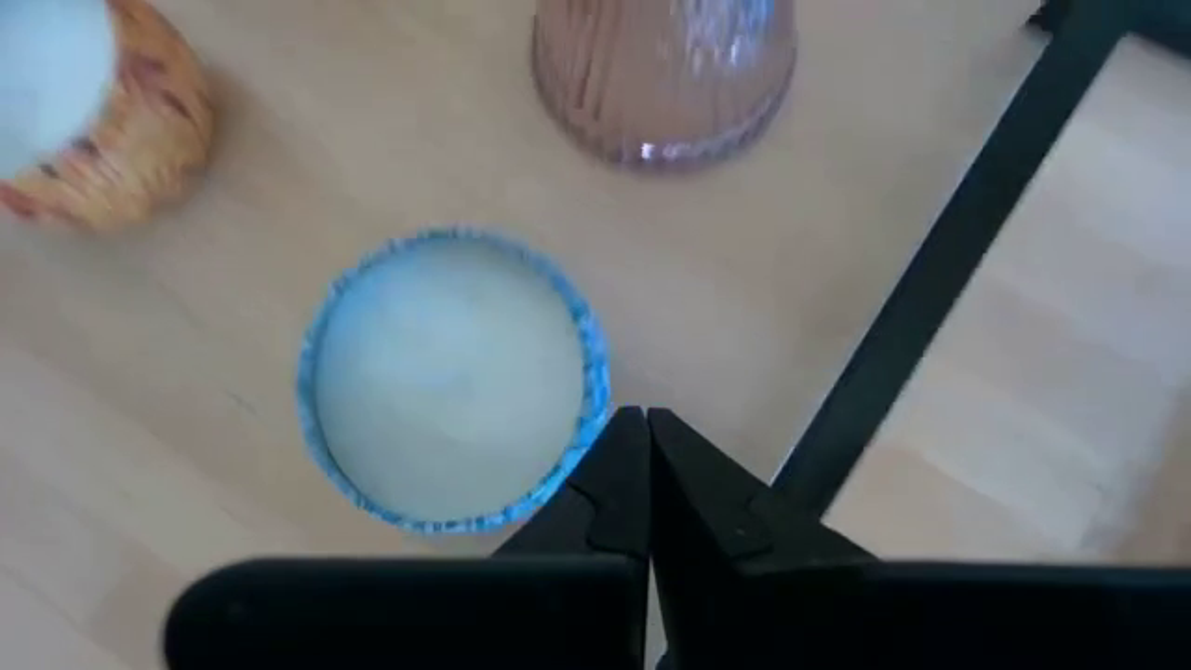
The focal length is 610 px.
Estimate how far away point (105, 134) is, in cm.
13.2
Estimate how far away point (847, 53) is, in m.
0.159
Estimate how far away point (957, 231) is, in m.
0.122
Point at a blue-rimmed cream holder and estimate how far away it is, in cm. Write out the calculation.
Location: (456, 373)
Edges: (298, 382), (607, 382)
Apparent size = 607 - 298 = 309 px
Real size ≈ 6.0 cm
Distance = focal length × real size / apparent size = 610 × 6.0 / 309 = 11.8 cm
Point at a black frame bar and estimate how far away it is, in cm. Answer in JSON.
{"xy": [931, 280], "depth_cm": 12.0}
